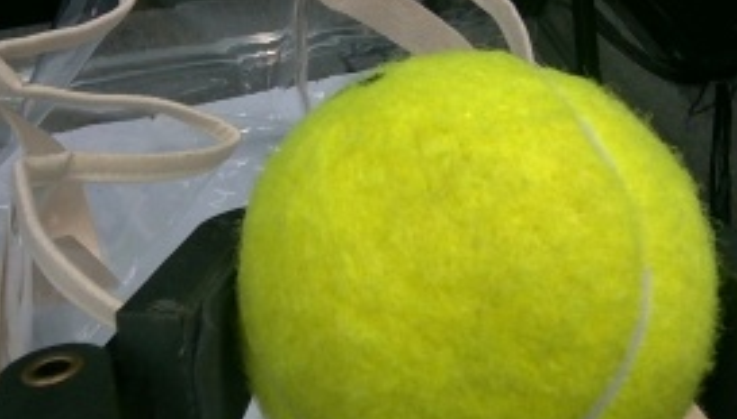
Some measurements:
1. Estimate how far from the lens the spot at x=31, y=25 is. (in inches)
about 51.5in
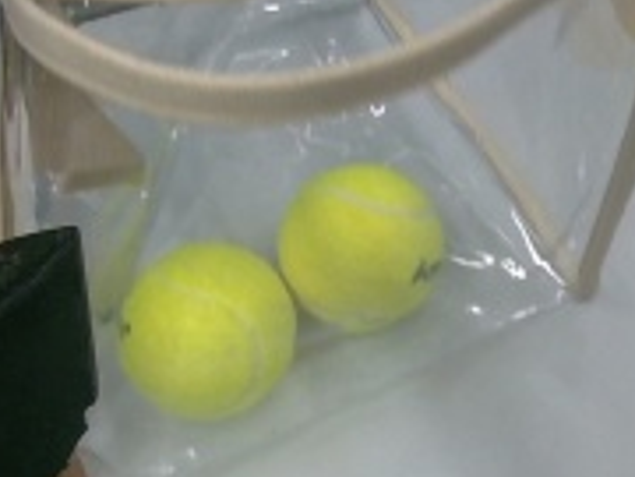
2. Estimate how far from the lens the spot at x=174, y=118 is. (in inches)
about 5.4in
